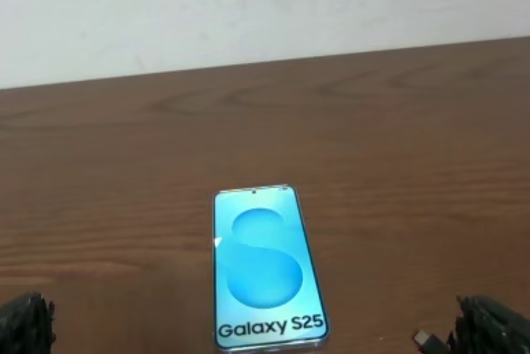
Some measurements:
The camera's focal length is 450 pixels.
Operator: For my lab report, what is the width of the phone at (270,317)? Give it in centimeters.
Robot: 6.7
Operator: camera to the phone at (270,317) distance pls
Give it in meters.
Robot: 0.274
